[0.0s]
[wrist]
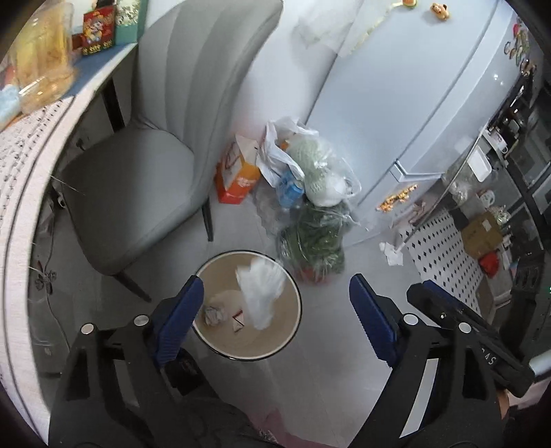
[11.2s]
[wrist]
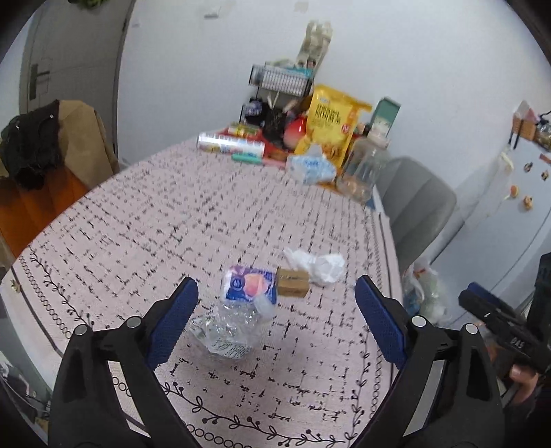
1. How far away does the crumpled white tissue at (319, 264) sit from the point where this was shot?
About 291 mm.
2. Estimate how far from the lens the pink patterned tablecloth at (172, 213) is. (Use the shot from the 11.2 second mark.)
About 357 mm.
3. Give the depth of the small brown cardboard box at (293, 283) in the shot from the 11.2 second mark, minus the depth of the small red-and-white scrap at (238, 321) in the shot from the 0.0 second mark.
-273 mm.
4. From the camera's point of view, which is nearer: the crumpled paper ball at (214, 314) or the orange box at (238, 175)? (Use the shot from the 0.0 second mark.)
The crumpled paper ball.
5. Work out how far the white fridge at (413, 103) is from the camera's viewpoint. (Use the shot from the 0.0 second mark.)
About 451 mm.
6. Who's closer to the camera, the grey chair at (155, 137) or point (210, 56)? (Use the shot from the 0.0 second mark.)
Point (210, 56).
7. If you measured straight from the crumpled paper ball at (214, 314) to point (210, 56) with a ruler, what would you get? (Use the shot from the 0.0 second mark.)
About 663 mm.
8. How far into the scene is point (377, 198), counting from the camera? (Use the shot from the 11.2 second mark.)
About 683 mm.
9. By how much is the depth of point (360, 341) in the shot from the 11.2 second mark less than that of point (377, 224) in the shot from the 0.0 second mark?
682 mm.
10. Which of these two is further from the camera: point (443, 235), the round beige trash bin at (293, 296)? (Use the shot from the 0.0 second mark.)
Point (443, 235).
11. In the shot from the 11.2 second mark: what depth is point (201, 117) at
About 1081 mm.
